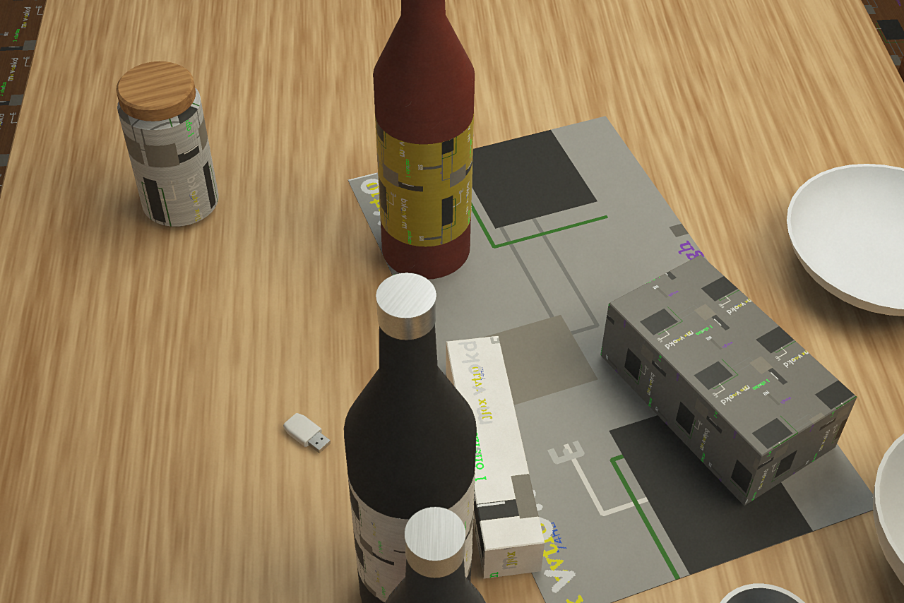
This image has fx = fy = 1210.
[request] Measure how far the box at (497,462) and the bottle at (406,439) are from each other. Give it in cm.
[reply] 20.7 cm
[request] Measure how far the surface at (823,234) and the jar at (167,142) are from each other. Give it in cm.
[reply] 56.0 cm
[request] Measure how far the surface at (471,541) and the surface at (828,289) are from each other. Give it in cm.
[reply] 38.9 cm
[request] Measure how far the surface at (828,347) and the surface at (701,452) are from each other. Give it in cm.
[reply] 16.2 cm
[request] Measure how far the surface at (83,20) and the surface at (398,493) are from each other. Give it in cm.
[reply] 78.6 cm
